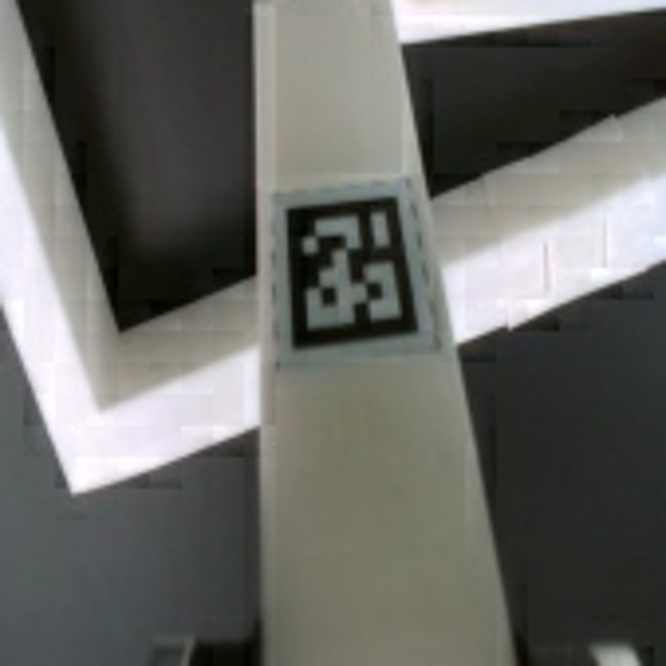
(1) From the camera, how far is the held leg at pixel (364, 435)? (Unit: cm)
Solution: ~8.6cm.
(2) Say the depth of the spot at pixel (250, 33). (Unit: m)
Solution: ~0.224m.
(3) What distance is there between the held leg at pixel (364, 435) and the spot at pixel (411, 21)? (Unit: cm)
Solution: ~12.4cm.
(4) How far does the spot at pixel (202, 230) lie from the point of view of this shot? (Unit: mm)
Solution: ~247mm.
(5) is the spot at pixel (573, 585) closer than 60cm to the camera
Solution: Yes.
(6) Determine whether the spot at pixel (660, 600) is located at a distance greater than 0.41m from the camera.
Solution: No.
